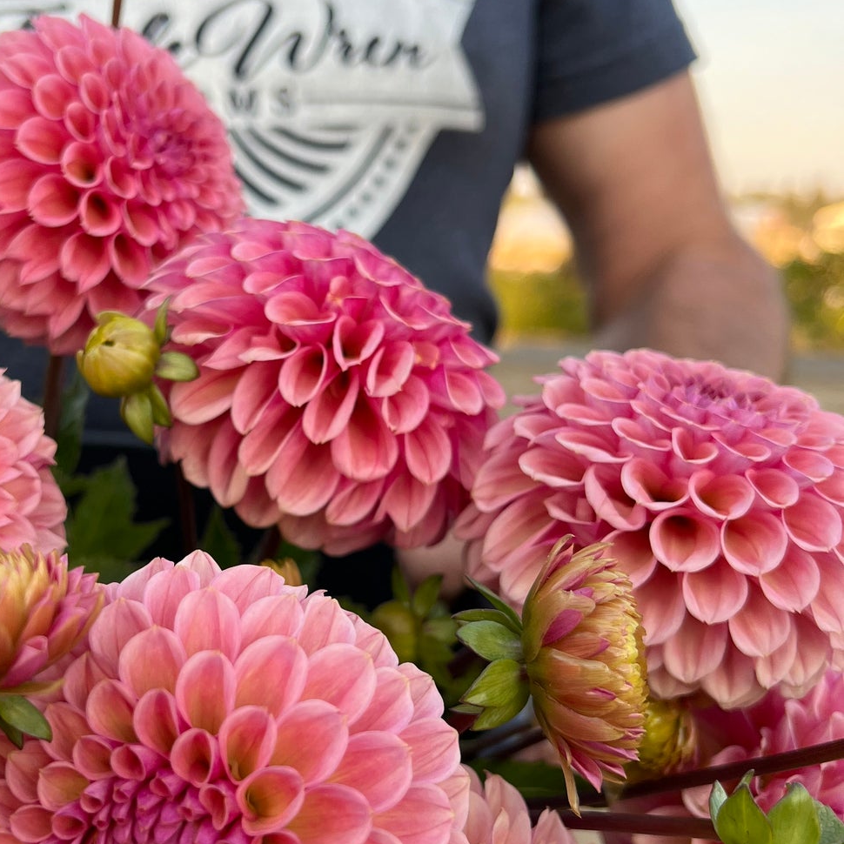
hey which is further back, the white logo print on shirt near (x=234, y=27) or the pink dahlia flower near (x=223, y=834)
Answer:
The white logo print on shirt.
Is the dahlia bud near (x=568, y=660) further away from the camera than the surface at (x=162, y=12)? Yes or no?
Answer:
No.
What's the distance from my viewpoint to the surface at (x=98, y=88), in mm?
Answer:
439 millimetres.
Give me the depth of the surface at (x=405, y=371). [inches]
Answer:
15.7 inches.
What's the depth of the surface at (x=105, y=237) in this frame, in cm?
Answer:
43.6 centimetres.
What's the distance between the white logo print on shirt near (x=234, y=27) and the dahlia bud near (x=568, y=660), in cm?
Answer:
50.7 centimetres.
